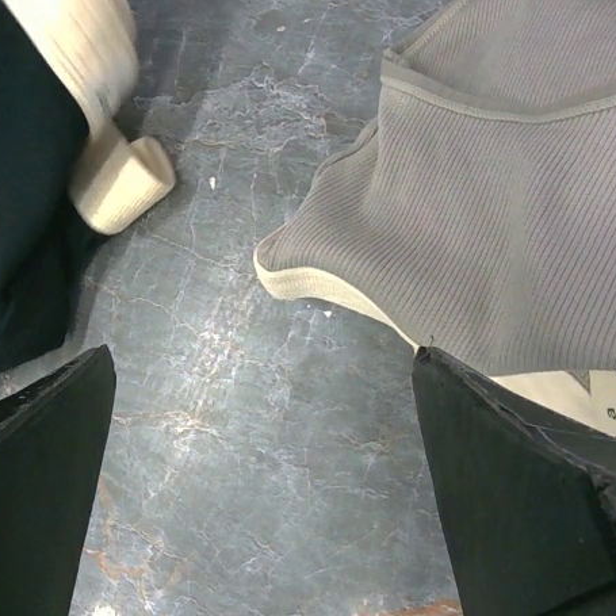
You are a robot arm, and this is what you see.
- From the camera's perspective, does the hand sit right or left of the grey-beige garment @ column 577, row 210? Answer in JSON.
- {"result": "left"}
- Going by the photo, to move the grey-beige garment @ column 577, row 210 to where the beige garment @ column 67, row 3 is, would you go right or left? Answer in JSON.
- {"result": "left"}
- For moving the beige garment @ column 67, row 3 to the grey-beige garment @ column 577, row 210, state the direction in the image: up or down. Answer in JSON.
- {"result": "down"}
